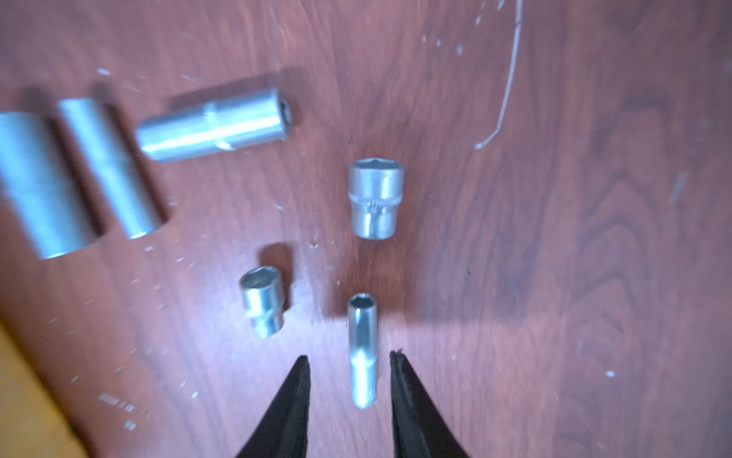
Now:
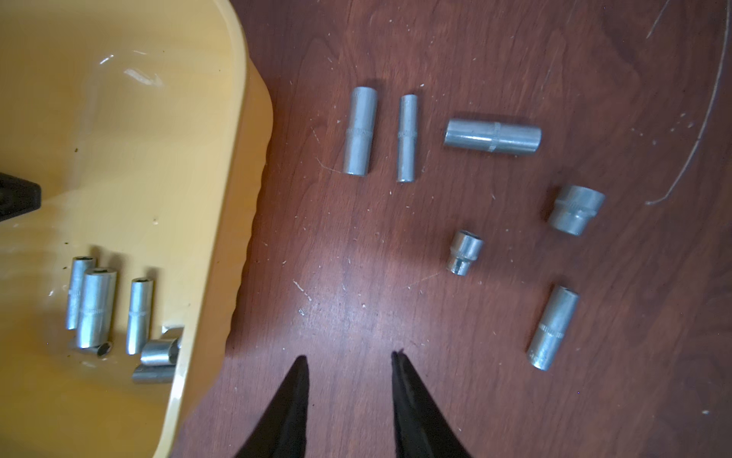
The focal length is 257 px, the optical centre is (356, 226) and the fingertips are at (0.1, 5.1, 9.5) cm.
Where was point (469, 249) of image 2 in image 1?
[256, 305]
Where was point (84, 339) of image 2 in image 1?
out of view
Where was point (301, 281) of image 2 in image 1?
[109, 392]
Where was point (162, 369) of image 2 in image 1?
out of view
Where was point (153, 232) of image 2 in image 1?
out of view
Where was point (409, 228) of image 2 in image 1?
[197, 285]
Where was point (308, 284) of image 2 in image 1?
[119, 392]
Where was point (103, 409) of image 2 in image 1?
out of view
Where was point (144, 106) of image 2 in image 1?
out of view
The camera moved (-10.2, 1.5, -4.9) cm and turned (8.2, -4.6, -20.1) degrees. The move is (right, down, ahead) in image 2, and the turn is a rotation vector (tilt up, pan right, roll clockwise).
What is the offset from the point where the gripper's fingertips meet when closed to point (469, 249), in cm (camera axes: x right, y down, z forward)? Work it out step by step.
Match in image 1: (256, 305)
Lens distortion: small
With the camera's turn undone = (256, 305) rotated by (-8.2, 4.6, 20.1) degrees = (247, 306)
Shift in x = 247 - 469 = -222 px
Pixels from centre = 247 - 356 = -109 px
Depth = (focal length * move right - pixels from centre * move ahead) / shift = (257 * (-10.2) - (-109) * (-4.9)) / (-222) = (-2621.4 - 534.1) / (-222) = -3155.5 / (-222) = 14.2 cm
Right of the camera = (x - centre x) * depth / focal length = (469 - 356) * 14.2 / 257 = 6.2 cm
Down from the camera = (y - centre y) * depth / focal length = (249 - 226) * 14.2 / 257 = 1.3 cm
Offset = (right, down, depth) - fingertips = (6.2, 1.3, 14.2) - (0.1, 5.1, 9.5) = (6.1, -3.8, 4.7) cm
Would the fingertips close on that exact spot? no
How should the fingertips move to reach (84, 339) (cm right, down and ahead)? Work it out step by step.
Match in image 1: out of view, so can't triangulate
Estimated depth ~ 18.4 cm
Right of the camera ~ -19.6 cm
Down from the camera ~ 7.6 cm
Offset = (right, down, depth) - fingertips = (-19.6, 7.6, 18.4) - (0.1, 5.1, 9.5) = (-19.7, 2.5, 8.9) cm
Would the fingertips close on that exact spot? no
